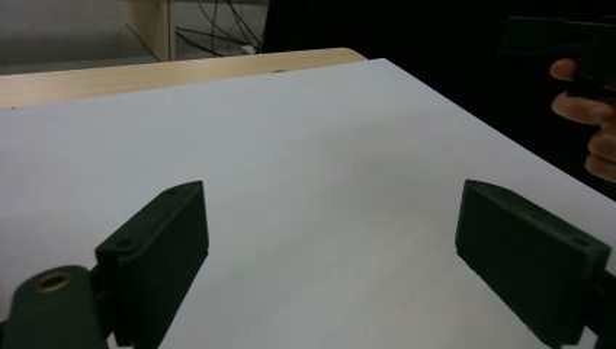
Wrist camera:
### Estimate how far from the lens the spot at column 41, row 167 is.
Options: 1.4 in | 2.7 in | 10.1 in | 5.2 in
10.1 in

### is the spot at column 456, row 201 nearer to camera compared to the spot at column 501, row 231
Options: Yes | No
No

### How far into the scene is the spot at column 163, row 28, counting from the camera?
Options: 39.3 in | 63.4 in
63.4 in

### Compute the depth of the spot at column 28, row 89 in camera coordinates.
Options: 13.8 in | 29.1 in
13.8 in

### farther from camera: the spot at column 208, row 80 than the spot at column 61, row 224?
Options: No | Yes
Yes

### distance the spot at column 501, row 231 and the spot at column 208, row 80
Options: 35.9 in | 8.9 in | 17.9 in
17.9 in

